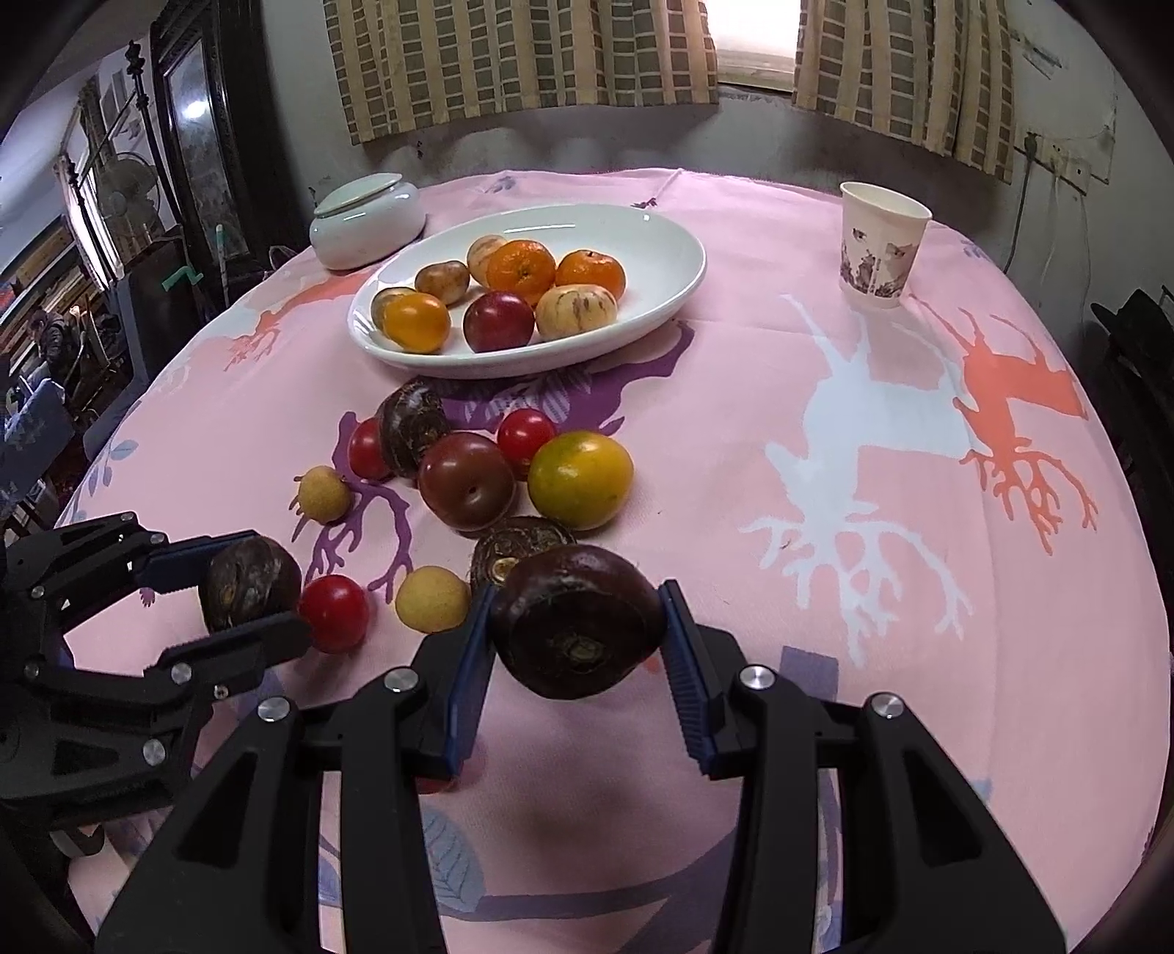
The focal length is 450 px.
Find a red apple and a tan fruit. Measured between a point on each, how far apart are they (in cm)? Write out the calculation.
Red apple: pixel (499, 323), depth ~ 23.1 cm
Tan fruit: pixel (569, 310), depth ~ 22.3 cm
Difference in the image plane ~ 3.8 cm
Depth difference = 23.1 - 22.3 = 0.8 cm
Distance = sqrt(difference in the image plane**2 + depth difference**2) = sqrt(3.8**2 + 0.8**2) = 3.9 cm
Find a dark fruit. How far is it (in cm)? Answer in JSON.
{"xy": [577, 617], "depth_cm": 9.8}
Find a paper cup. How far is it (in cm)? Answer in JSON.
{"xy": [886, 223], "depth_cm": 21.3}
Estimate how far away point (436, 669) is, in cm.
8.3
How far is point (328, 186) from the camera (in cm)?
104.3
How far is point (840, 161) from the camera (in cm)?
64.7
